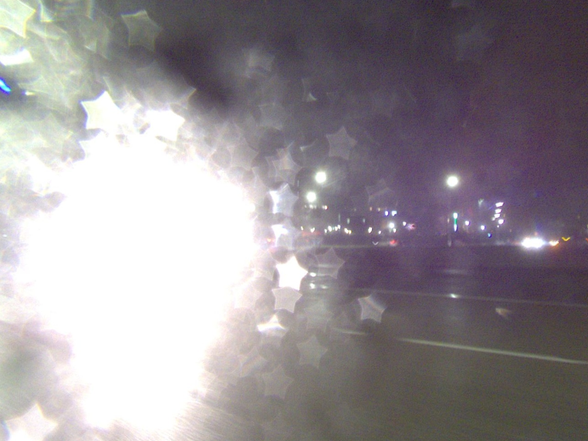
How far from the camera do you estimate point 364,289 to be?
11564mm

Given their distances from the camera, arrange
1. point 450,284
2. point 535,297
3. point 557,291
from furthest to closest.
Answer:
1. point 450,284
2. point 557,291
3. point 535,297

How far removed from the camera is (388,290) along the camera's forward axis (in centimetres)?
1122

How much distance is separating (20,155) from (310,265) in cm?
1566

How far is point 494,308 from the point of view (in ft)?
27.5

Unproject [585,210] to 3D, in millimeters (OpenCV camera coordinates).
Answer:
(18149, -594, 27770)

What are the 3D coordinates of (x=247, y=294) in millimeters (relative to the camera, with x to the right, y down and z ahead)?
(-1123, 1762, 11100)

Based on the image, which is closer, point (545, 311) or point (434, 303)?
point (545, 311)

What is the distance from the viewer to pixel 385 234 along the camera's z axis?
7822 centimetres

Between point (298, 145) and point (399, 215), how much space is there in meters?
54.0

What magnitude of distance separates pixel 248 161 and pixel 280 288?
49.7 feet

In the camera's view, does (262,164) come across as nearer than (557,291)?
No

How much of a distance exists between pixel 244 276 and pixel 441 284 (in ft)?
23.6

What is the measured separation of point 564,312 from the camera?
7882mm

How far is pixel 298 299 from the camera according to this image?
33.9ft

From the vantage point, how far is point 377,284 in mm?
12759

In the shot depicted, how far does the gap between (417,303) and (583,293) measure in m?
4.12

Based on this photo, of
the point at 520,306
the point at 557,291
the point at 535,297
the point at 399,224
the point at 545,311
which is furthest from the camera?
the point at 399,224

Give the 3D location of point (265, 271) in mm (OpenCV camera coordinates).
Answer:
(-1181, 2051, 18985)

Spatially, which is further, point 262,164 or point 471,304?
point 262,164

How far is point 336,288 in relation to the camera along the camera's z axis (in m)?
12.2

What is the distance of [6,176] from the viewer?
3439 cm

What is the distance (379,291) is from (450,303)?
233 cm
